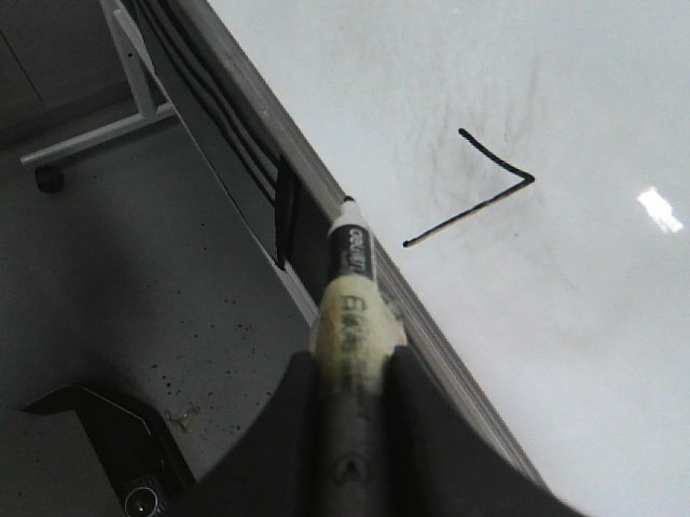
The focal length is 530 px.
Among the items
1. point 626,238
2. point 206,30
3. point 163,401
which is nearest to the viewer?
point 626,238

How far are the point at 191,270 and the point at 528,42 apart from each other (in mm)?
1025

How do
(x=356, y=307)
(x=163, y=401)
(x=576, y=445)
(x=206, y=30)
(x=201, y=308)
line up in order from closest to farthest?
(x=356, y=307) → (x=576, y=445) → (x=206, y=30) → (x=163, y=401) → (x=201, y=308)

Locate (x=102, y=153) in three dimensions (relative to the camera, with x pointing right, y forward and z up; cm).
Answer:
(-58.7, 126.8, 22.4)

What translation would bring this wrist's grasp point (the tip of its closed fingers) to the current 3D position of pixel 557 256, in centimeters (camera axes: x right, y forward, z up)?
(10.2, 14.3, 2.7)

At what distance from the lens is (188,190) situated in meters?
1.25

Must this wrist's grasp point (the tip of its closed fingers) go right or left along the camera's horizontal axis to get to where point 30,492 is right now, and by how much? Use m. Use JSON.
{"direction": "left", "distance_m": 0.378}

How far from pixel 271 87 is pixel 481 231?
17.4 cm

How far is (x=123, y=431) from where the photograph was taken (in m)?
0.89

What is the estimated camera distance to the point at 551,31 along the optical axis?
0.25 m

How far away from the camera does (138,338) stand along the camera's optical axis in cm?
109.6

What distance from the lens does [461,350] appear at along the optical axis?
11.60 inches

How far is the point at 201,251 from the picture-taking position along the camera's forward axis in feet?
3.92

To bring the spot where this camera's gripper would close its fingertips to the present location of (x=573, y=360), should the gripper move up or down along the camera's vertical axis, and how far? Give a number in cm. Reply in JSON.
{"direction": "down", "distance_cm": 2.4}

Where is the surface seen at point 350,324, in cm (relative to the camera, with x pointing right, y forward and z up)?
(0.0, 12.2, -1.8)

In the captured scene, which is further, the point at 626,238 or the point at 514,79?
the point at 514,79

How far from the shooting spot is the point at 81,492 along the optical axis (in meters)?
0.72

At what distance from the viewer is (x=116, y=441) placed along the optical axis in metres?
0.87

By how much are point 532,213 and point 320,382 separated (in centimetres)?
19.0

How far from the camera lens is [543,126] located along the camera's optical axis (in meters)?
0.26

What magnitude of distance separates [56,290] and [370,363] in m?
1.18

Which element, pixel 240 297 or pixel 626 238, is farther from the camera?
pixel 240 297

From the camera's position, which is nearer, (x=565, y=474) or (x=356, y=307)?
(x=356, y=307)

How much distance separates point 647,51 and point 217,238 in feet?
3.53

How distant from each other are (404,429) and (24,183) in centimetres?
136.7

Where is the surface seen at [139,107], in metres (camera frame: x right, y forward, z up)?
(-0.481, 1.219, 0.321)

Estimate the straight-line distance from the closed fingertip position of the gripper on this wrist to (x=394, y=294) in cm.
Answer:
19.8
